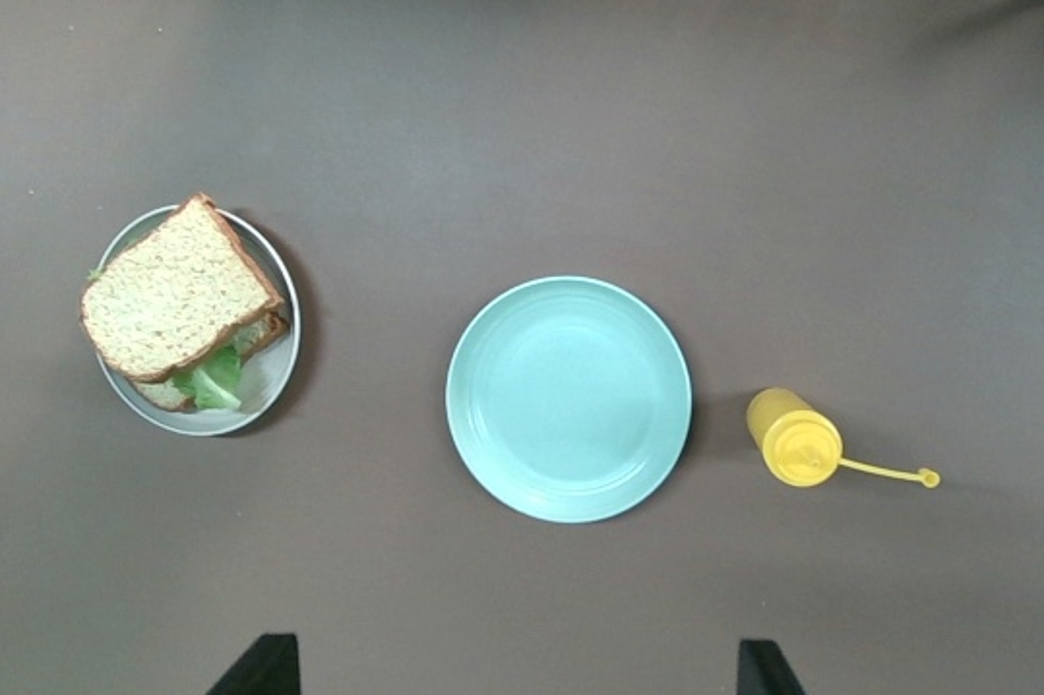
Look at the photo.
Is the list [the yellow conical squeeze bottle @ (798, 442), the sandwich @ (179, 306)] already sorted by image x from largest to smallest, with x growing rightward? yes
To slip past the yellow conical squeeze bottle @ (798, 442) without contact, should the gripper travel along the left or right part of the frame? left
